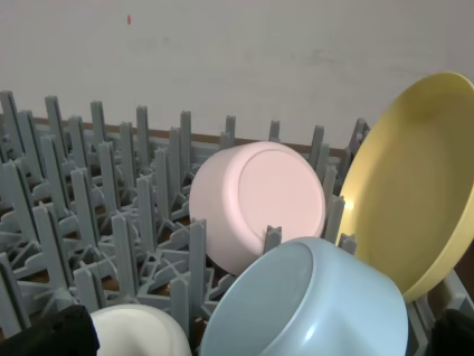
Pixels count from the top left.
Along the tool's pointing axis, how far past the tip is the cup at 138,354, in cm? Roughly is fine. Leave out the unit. 3
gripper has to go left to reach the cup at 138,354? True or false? true
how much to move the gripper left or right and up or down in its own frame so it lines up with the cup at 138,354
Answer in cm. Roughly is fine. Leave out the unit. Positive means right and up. [-5, -5]
